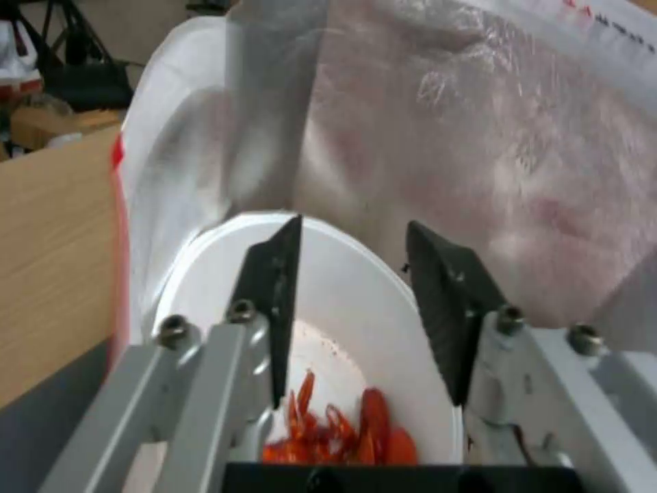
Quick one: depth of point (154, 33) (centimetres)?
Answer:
approximately 217.5 centimetres
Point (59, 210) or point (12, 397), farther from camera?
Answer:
point (59, 210)
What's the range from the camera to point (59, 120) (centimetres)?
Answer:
approximately 131.3 centimetres
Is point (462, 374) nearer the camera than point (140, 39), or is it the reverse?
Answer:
point (462, 374)
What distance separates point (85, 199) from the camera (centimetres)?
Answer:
approximately 45.2 centimetres
